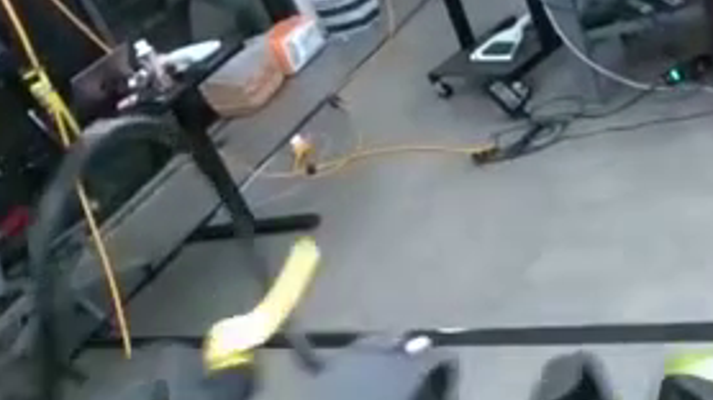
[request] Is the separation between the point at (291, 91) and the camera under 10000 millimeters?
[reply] Yes
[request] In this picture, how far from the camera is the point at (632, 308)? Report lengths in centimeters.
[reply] 217 centimeters
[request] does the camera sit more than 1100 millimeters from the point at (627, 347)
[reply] Yes
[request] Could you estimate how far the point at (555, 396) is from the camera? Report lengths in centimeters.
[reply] 28 centimeters
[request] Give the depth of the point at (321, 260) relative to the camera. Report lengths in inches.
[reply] 125 inches
